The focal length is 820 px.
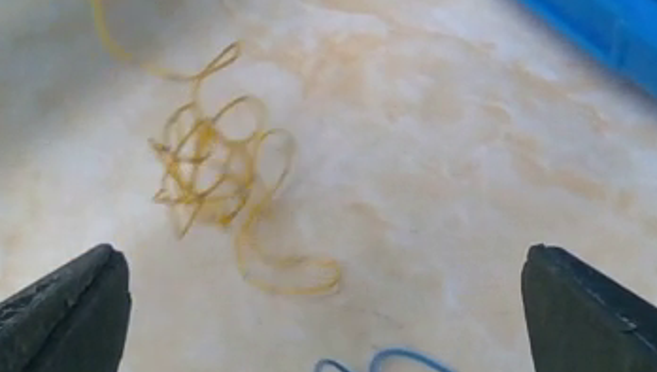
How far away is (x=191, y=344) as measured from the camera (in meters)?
0.332

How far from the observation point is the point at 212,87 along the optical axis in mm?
392

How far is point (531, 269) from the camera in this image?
146 millimetres

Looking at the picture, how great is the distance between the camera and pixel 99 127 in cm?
39.8

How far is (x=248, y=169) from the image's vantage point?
1.194ft

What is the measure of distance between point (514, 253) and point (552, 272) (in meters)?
0.185

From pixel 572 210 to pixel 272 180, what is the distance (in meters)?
0.127

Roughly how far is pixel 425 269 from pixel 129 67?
0.622 feet

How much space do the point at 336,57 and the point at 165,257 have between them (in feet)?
0.393

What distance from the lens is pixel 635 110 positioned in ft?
1.075

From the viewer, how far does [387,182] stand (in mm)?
342

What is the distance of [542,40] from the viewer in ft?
1.164

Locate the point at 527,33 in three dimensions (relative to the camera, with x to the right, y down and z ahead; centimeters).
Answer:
(8.9, -6.8, 35.9)

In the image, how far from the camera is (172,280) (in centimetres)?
34.7

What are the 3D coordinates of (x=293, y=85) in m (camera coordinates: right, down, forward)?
(-0.016, -0.047, 0.379)

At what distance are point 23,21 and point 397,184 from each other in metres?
0.241

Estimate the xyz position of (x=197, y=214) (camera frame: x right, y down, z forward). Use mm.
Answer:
(-57, 12, 360)

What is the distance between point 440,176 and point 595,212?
2.49 inches
